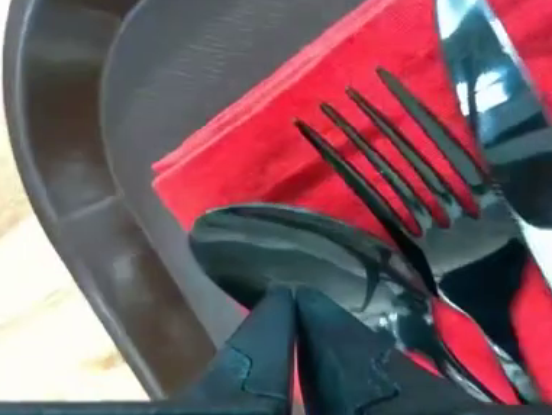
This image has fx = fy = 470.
1. how far forward along the gripper's pointing direction is the red napkin at pixel <368, 51> relative to the finger tips
Answer in mm.
Around 10 millimeters
2. how far till the fingertips are even with the spoon at pixel <281, 247>
Answer in mm.
Around 11 millimeters
3. How big is the gap between the gripper tips and the fork at pixel <412, 154> in mm?
Around 43 millimeters
4. Q: lateral offset of the spoon at pixel <281, 247> from the end effector's fingertips. Answer in mm.
Left by 4 millimeters
5. In the gripper frame, where vertically is the knife at pixel <513, 154> compared with the gripper's line of pointing in mm?
Up by 37 millimeters
